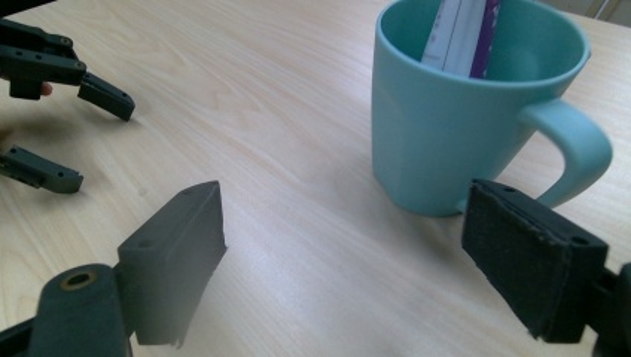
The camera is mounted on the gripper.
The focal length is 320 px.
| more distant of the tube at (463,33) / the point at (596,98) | the point at (596,98) |
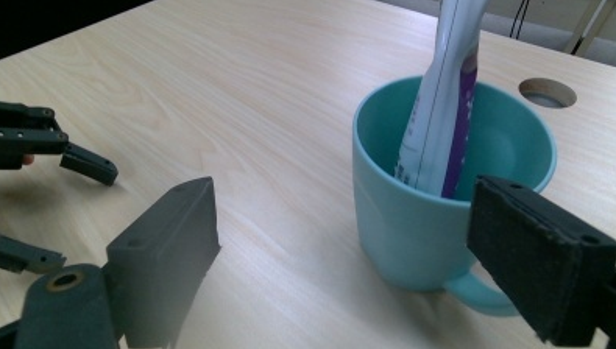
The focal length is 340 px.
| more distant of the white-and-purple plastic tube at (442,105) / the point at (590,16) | the point at (590,16) |
